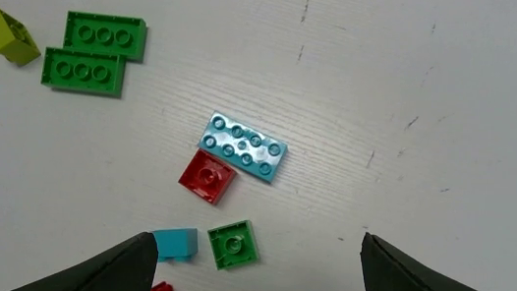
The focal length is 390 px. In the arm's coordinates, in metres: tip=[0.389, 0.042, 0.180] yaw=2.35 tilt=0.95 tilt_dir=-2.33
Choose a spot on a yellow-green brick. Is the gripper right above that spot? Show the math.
Yellow-green brick: pixel (7, 36)
Going straight down, the gripper lands at: (277, 234)
Error right in the image ≈ -0.211 m
Error up in the image ≈ 0.152 m
Image right, in the arm's axes = (cos(yaw), sin(yaw)) = (cos(2.35), sin(2.35)) = (-0.703, 0.711)
Image up, in the arm's axes = (-sin(yaw), cos(yaw)) = (-0.711, -0.703)
Move = error right * image right + error up * image up = -0.211 * (-0.703, 0.711) + 0.152 * (-0.711, -0.703) = (0.040, -0.257) m
Goal = tip + move = (0.389, 0.042) + (0.040, -0.257) = (0.429, -0.215) m
Distance to move = sqrt(0.040^2 + (-0.257)^2) = 0.260 m
Lined up (within 0.02 m)? 0.260 >= 0.02, so no
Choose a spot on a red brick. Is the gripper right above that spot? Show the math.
Red brick: pixel (206, 175)
Going straight down, the gripper lands at: (277, 234)
Error right in the image ≈ -0.055 m
Error up in the image ≈ 0.046 m
Image right, in the arm's axes = (cos(yaw), sin(yaw)) = (cos(2.35), sin(2.35)) = (-0.703, 0.711)
Image up, in the arm's axes = (-sin(yaw), cos(yaw)) = (-0.711, -0.703)
Move = error right * image right + error up * image up = -0.055 * (-0.703, 0.711) + 0.046 * (-0.711, -0.703) = (0.006, -0.071) m
Goal = tip + move = (0.389, 0.042) + (0.006, -0.071) = (0.395, -0.029) m
Distance to move = sqrt(0.006^2 + (-0.071)^2) = 0.071 m
Lined up (within 0.02 m)? 0.071 >= 0.02, so no
